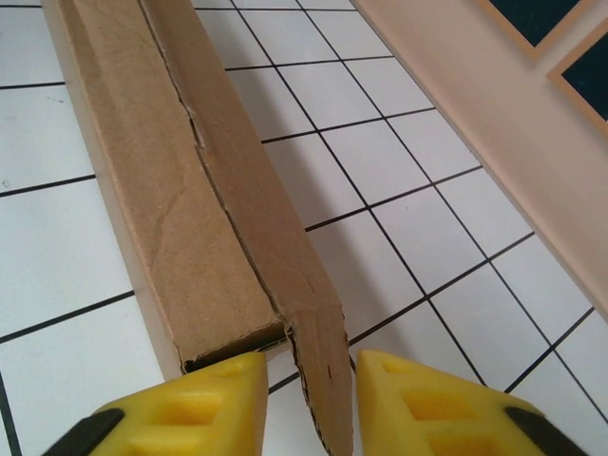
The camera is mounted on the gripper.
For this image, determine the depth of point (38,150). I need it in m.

0.279 metres.

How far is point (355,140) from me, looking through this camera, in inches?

16.1 inches.

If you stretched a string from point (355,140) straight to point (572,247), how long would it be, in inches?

11.4 inches.

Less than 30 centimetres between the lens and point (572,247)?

No.

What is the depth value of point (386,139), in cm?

42.7 centimetres.

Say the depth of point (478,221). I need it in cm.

41.2 centimetres.

